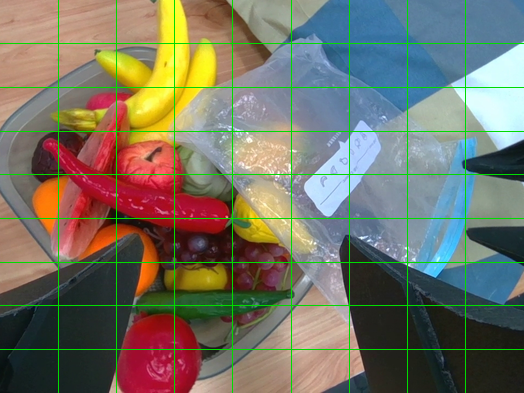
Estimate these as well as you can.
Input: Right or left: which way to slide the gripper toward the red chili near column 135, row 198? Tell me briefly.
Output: Left, judging by the image.
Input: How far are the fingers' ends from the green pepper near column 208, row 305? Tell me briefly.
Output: My estimate: 21.2 centimetres.
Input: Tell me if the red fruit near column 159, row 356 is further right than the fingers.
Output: No.
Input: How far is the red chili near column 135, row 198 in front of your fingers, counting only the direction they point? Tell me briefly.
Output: Roughly 11.0 centimetres.
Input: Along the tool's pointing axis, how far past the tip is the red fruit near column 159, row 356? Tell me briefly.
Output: The red fruit near column 159, row 356 is 0.5 centimetres ahead.
